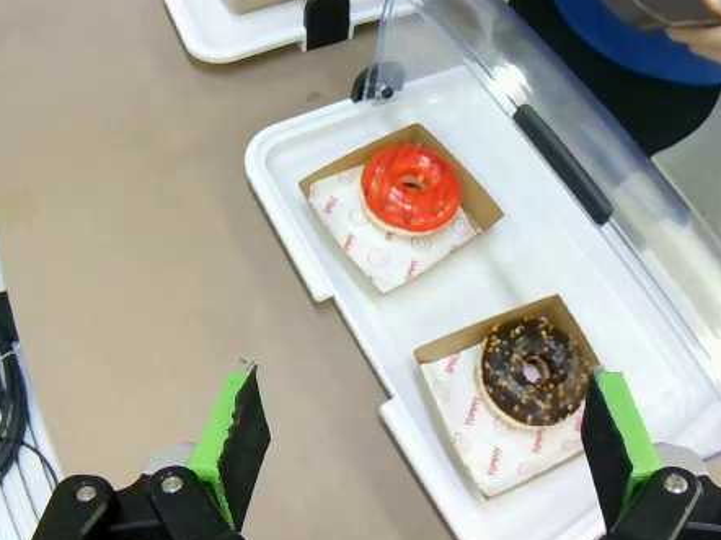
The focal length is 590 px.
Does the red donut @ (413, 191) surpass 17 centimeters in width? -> no
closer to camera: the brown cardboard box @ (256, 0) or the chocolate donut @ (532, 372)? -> the chocolate donut
